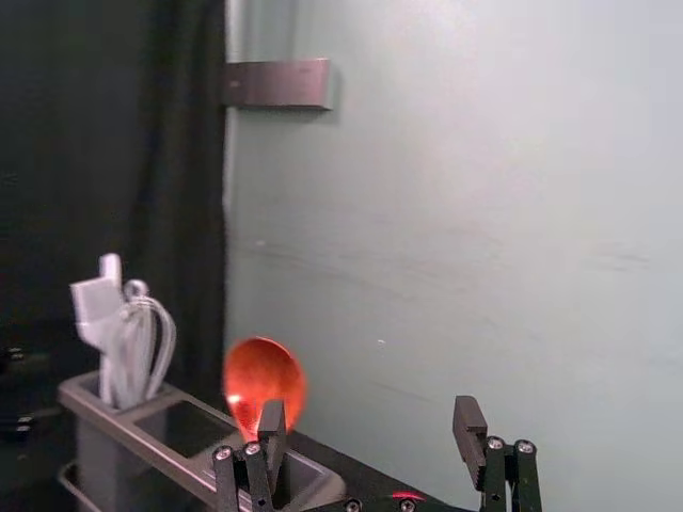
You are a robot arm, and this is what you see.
Question: What's farther from the viewpoint: the spot at pixel [535, 206] or the spot at pixel [333, 319]?
1. the spot at pixel [333, 319] 2. the spot at pixel [535, 206]
Answer: 1

Question: closest to cam between the spot at pixel [294, 252] and the spot at pixel [558, 305]?
1. the spot at pixel [558, 305] 2. the spot at pixel [294, 252]
Answer: 1

Question: Depth to the spot at pixel [382, 386], please.
1. 85.3 centimetres 2. 171.2 centimetres
Answer: 1

Question: Say the depth of the spot at pixel [335, 175].
1. 45.4 centimetres 2. 85.1 centimetres
Answer: 2

Question: Find the depth of the spot at pixel [569, 77].
1. 62.9 centimetres 2. 91.4 centimetres 3. 43.3 centimetres
Answer: 1

Question: Checking: how far is the spot at pixel [294, 252] from the spot at pixel [333, 319]?
1. 33.8 centimetres 2. 17.0 centimetres 3. 8.6 centimetres
Answer: 2

